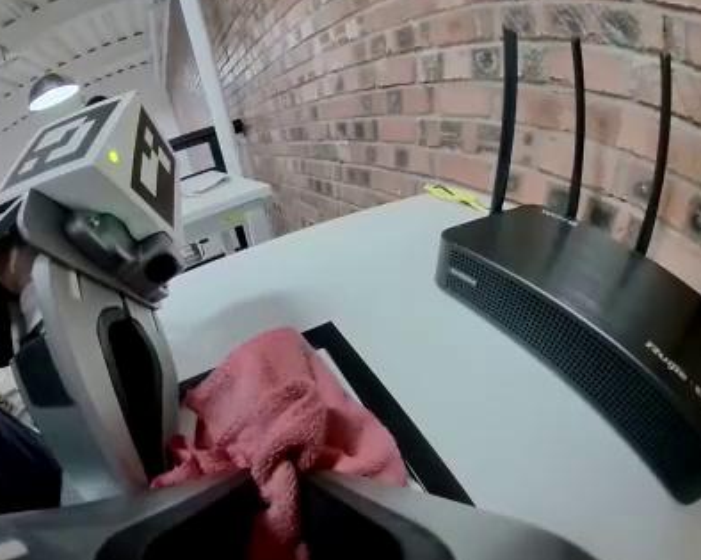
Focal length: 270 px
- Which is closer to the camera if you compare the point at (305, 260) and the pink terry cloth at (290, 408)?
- the pink terry cloth at (290, 408)
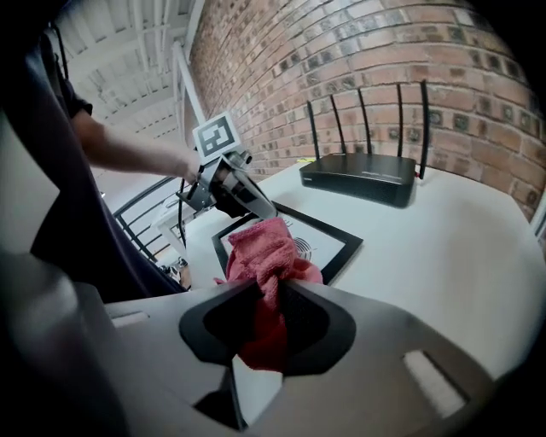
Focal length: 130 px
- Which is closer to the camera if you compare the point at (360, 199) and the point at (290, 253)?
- the point at (290, 253)
